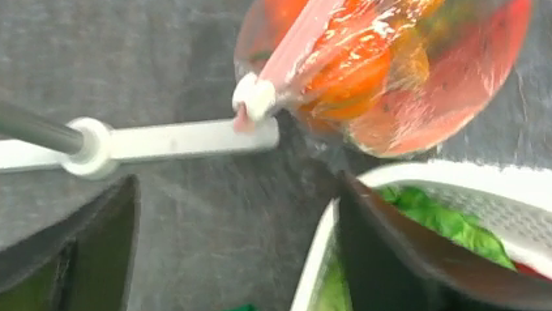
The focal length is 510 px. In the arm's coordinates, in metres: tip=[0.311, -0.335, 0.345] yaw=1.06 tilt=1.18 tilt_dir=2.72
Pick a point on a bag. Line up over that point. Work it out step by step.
Bag: pixel (385, 35)
Spot straight below the gripper: (317, 246)
Error right in the image ≈ 0.052 m
Error up in the image ≈ 0.077 m
Image right, in the arm's axes = (cos(yaw), sin(yaw)) = (cos(1.06), sin(1.06)) = (0.489, 0.872)
Image up, in the arm's axes = (-sin(yaw), cos(yaw)) = (-0.872, 0.489)
Move = error right × image right + error up × image up = 0.052 × (0.489, 0.872) + 0.077 × (-0.872, 0.489) = (-0.042, 0.083) m
New position = tip + move = (0.311, -0.335) + (-0.042, 0.083) = (0.269, -0.252) m
Length of the move = √((-0.042)² + 0.083²) = 0.093 m
Lined up before the move (within 0.02 m)? 0.093 ≥ 0.02, so no
